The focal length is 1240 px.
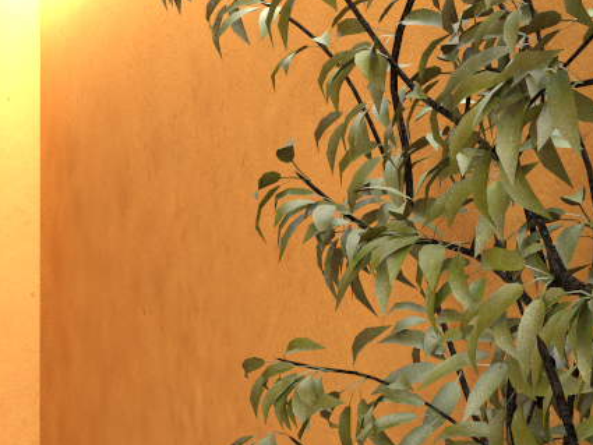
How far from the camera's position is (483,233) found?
1353 mm

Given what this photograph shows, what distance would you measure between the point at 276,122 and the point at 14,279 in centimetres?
227

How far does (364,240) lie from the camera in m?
1.44

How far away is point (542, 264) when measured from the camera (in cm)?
137

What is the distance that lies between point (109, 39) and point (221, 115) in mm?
1008

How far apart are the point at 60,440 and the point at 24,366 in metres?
0.42

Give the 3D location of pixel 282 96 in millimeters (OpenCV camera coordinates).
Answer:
(-30, -249, 2485)

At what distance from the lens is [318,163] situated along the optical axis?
233 centimetres

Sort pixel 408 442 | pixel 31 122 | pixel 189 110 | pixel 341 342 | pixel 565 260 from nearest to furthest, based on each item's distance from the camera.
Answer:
pixel 565 260, pixel 408 442, pixel 341 342, pixel 189 110, pixel 31 122

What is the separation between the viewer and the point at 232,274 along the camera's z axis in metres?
2.72

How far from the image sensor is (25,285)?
178 inches

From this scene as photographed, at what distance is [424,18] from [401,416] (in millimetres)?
507

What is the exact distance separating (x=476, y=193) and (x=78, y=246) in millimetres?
2964

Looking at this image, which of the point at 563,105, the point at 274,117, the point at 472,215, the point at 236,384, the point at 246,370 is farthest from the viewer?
the point at 236,384

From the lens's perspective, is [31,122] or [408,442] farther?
[31,122]

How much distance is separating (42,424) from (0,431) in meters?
0.16

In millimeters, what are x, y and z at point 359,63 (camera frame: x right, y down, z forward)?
(62, -160, 1278)

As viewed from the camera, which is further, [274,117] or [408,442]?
[274,117]

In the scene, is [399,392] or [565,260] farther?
[399,392]

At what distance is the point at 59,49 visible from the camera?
14.1 feet

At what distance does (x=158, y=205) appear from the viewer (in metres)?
3.22

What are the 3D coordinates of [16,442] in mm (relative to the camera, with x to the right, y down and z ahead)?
(-1039, 819, 4489)

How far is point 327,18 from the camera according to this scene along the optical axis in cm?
230
